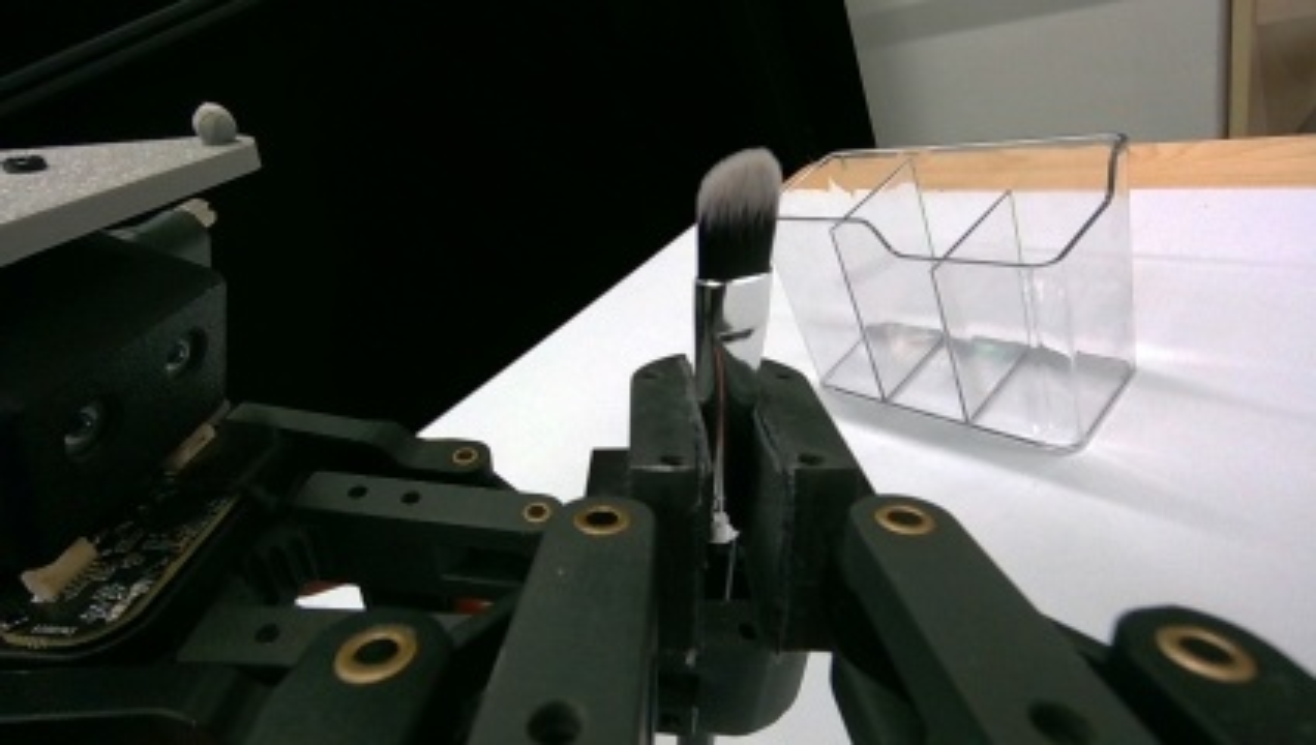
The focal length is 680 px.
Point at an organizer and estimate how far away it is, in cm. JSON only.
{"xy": [951, 259], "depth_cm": 23.7}
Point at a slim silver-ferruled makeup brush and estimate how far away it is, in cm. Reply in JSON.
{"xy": [743, 181], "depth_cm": 8.4}
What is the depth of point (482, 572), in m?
0.12
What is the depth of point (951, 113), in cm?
146.3
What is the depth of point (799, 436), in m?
0.08
